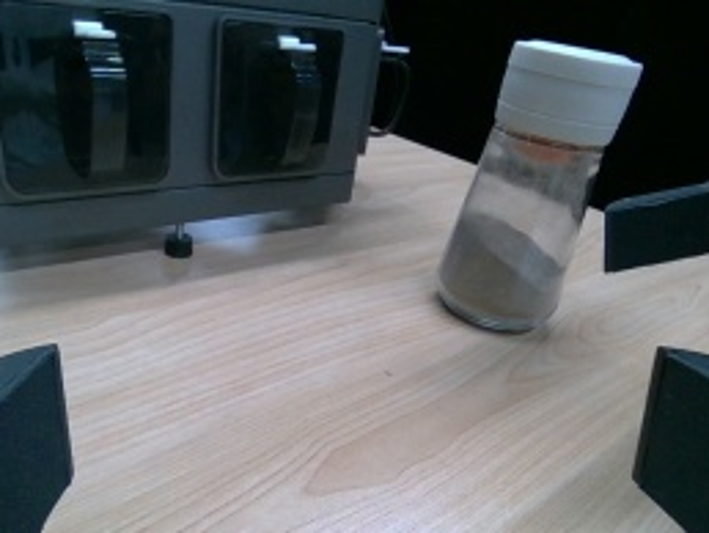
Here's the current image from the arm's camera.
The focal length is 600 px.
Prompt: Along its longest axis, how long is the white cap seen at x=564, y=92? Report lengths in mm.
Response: 55 mm

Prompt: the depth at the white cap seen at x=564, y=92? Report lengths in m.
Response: 0.268 m

